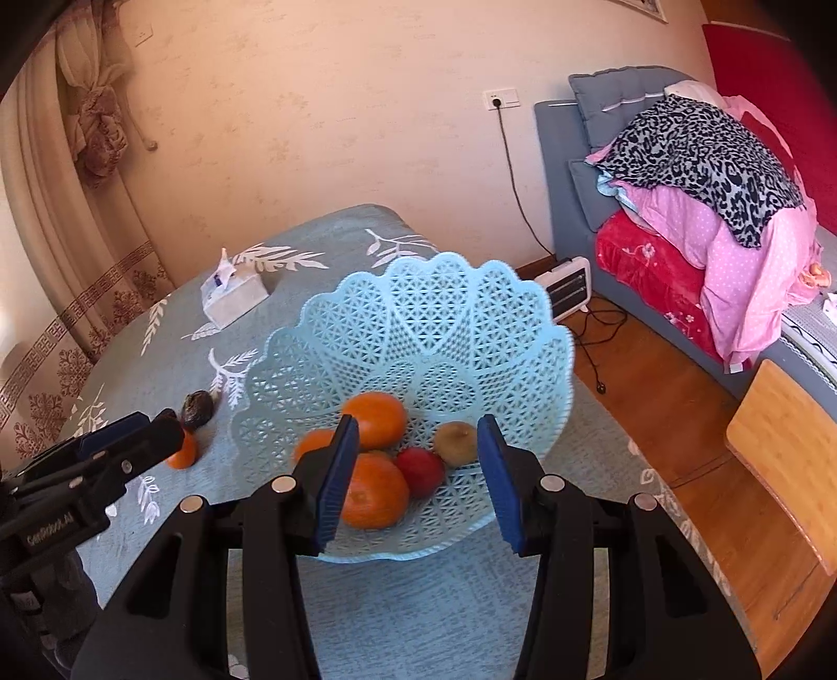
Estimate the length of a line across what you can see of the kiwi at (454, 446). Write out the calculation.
True span ≈ 2.6 cm
Edges: (454, 421), (454, 468)
Apparent span = 468 - 421 = 47 px
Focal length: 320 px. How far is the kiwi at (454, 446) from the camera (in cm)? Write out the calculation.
Distance = focal length · true span / apparent span = 320 · 2.6 / 47 = 17.7 cm
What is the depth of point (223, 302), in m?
0.390
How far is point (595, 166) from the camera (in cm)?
103.3
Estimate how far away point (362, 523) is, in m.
0.135
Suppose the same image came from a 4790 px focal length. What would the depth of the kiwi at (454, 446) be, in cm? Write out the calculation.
Distance = focal length · true span / apparent span = 4790 · 2.6 / 47 = 265.0 cm
